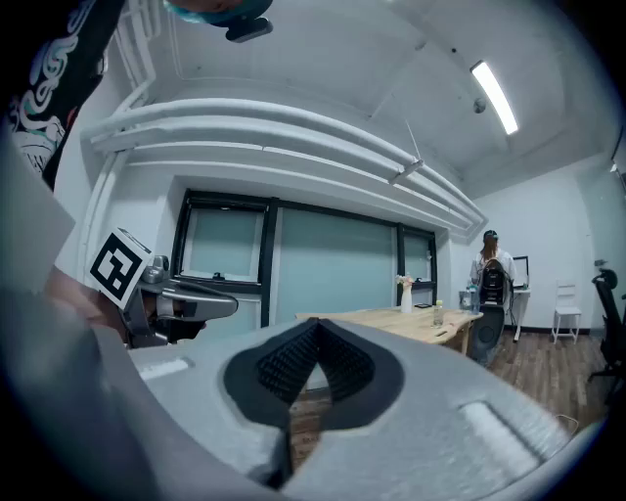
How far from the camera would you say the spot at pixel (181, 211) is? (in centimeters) Somewhere near 116 cm.
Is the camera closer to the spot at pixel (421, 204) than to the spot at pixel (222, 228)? No
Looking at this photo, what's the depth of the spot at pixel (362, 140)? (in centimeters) 94 cm or so.
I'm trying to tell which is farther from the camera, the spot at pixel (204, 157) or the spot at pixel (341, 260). I'd go with the spot at pixel (341, 260).
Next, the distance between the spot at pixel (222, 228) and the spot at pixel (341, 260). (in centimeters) approx 137 cm
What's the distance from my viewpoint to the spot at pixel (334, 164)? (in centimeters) The depth is 129 cm.
